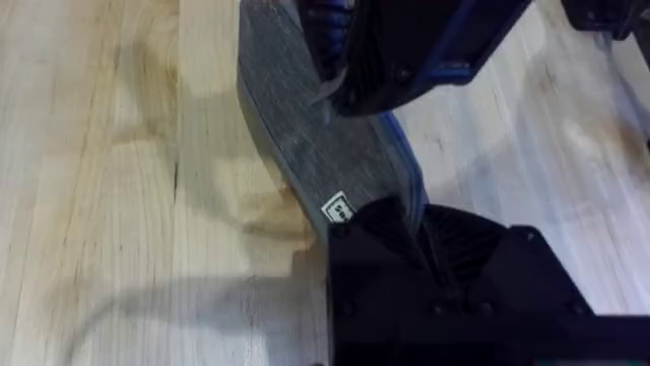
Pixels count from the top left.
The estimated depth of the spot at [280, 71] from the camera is 21 cm.
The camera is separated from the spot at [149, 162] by 27 cm.
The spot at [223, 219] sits 26 cm from the camera.
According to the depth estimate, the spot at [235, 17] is 33 cm from the camera.
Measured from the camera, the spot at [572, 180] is 31 cm away.
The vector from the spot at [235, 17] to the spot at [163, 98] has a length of 10 cm.
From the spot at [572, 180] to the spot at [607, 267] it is 7 cm.
